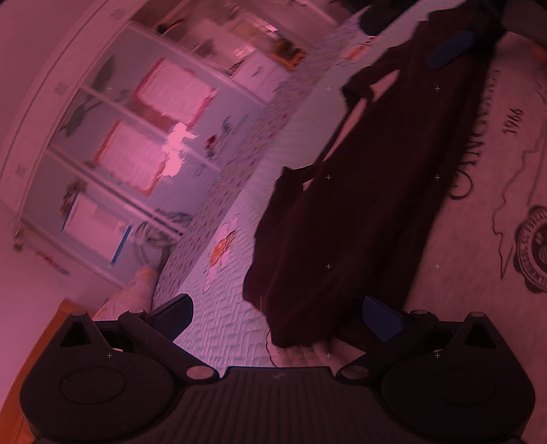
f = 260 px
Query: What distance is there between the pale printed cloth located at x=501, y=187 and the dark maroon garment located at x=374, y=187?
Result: 0.10 m
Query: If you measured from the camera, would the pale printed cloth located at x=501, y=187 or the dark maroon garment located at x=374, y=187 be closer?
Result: the pale printed cloth
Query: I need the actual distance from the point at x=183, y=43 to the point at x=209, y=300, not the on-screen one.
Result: 2.80 m
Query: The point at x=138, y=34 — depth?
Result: 1.69 m
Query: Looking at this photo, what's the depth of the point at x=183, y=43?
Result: 2.21 m
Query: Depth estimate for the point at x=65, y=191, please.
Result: 1.84 m
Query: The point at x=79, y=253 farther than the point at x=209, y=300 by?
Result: 1.50 m
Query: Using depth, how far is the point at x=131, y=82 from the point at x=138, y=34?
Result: 0.50 m
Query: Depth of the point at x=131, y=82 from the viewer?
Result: 1.82 m
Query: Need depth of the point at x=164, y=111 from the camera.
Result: 1.97 m
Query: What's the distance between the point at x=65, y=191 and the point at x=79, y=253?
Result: 0.58 m
